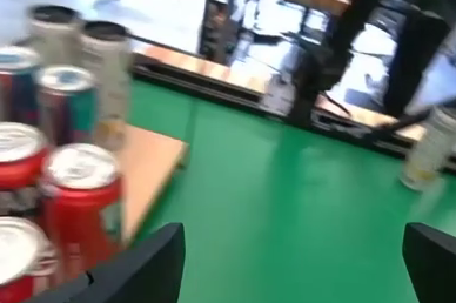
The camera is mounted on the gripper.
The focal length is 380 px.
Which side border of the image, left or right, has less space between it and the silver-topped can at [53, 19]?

Left

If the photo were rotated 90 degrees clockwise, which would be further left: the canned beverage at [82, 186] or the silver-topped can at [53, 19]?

The canned beverage

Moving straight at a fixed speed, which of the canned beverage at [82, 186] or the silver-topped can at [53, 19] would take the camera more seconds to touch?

The silver-topped can

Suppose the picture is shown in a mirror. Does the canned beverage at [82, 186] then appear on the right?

Yes

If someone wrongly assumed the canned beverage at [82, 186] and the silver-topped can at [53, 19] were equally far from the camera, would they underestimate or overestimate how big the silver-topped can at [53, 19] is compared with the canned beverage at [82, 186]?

Underestimate

